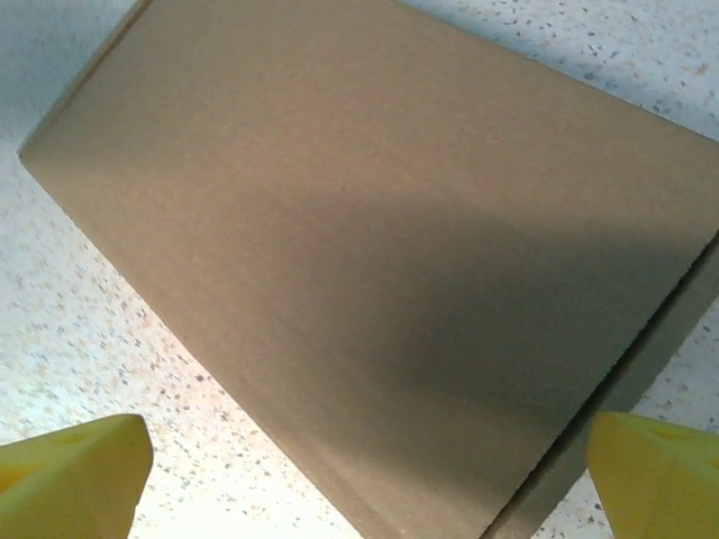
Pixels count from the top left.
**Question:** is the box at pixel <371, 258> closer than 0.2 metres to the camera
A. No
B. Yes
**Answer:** B.

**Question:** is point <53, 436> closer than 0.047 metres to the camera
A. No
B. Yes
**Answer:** A.

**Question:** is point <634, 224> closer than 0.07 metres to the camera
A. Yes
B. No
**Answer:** B.

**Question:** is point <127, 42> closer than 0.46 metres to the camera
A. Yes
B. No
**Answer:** A.

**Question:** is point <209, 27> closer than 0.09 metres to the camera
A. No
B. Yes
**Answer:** A.

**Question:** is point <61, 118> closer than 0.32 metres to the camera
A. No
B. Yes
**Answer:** B.

